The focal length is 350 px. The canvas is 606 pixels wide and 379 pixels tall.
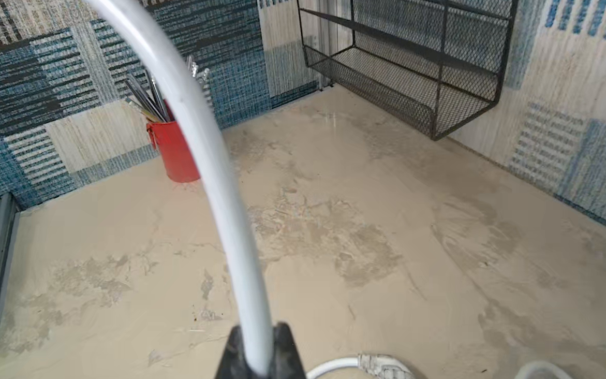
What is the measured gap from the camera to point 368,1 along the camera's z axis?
2.148 feet

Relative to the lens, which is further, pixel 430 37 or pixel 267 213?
pixel 430 37

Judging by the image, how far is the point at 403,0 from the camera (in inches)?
23.38

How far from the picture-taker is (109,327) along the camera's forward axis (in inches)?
16.22

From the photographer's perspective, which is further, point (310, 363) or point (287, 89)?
point (287, 89)

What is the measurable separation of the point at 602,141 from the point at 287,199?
0.393 meters

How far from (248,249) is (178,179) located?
0.558 meters

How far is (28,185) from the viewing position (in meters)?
0.635

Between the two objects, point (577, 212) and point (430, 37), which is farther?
point (430, 37)

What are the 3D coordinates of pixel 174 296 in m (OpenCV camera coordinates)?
(-0.164, 0.125, 0.437)

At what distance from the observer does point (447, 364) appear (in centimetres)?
37.0

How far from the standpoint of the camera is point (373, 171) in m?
0.584

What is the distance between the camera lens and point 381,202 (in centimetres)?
53.0

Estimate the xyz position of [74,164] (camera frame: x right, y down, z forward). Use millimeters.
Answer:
(-471, -48, 662)

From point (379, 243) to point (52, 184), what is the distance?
641mm

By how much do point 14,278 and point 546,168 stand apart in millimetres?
766

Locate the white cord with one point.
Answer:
(197, 125)

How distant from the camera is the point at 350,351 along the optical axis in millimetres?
383
